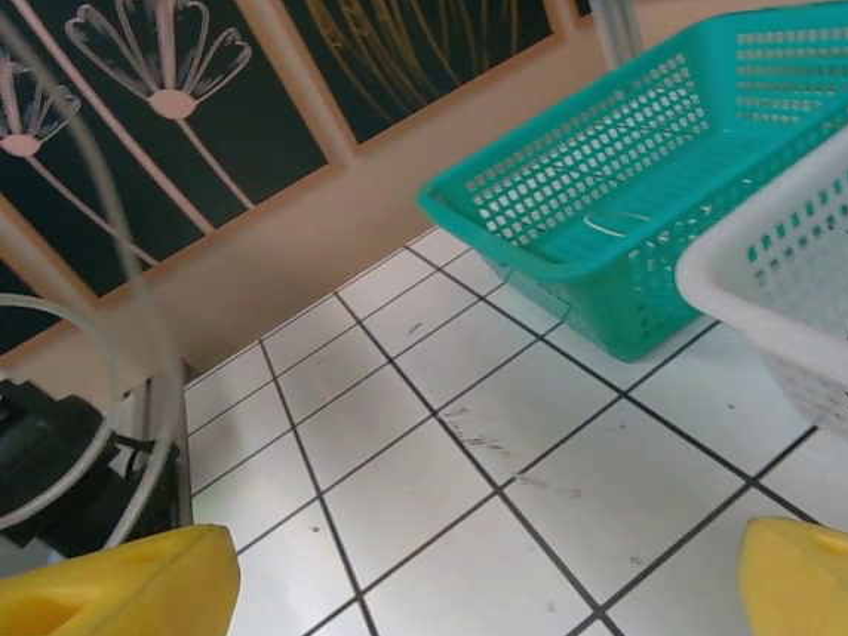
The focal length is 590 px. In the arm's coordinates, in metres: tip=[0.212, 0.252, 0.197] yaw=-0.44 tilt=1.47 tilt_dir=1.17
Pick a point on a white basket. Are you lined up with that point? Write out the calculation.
White basket: pixel (819, 252)
Spot straight below the gripper: below the image
Error right in the image ≈ 0.146 m
Error up in the image ≈ 0.217 m
Image right, in the arm's axes = (cos(yaw), sin(yaw)) = (cos(-0.44), sin(-0.44)) = (0.905, -0.426)
Image up, in the arm's axes = (-sin(yaw), cos(yaw)) = (0.426, 0.905)
Move = error right · image right + error up · image up = 0.146 · (0.905, -0.426) + 0.217 · (0.426, 0.905) = (0.225, 0.134) m
New position = tip + move = (0.212, 0.252) + (0.225, 0.134) = (0.437, 0.386) m
Length of the move = √(0.225² + 0.134²) = 0.262 m
Lined up (within 0.02 m)? 0.262 ≥ 0.02, so no
